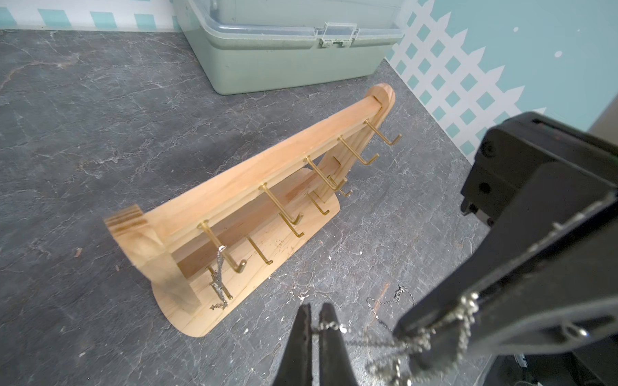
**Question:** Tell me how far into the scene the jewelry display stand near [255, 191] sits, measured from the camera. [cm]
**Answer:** 13.9

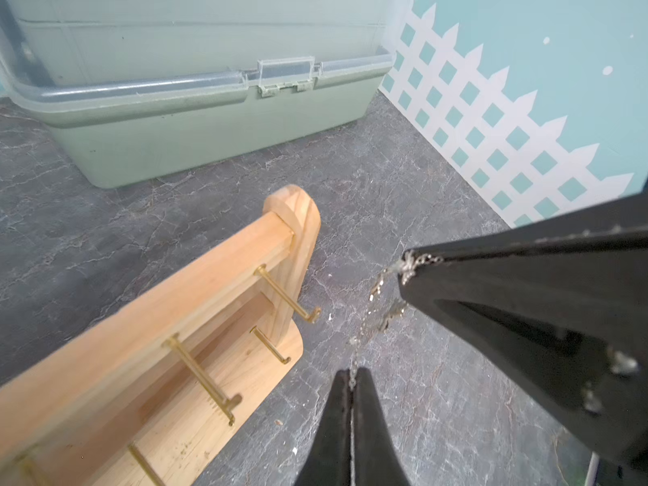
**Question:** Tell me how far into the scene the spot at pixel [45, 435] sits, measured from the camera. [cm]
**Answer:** 8.4

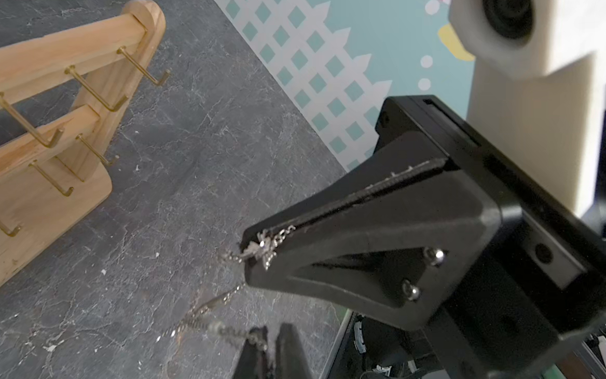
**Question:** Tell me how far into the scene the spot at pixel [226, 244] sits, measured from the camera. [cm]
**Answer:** 41.3

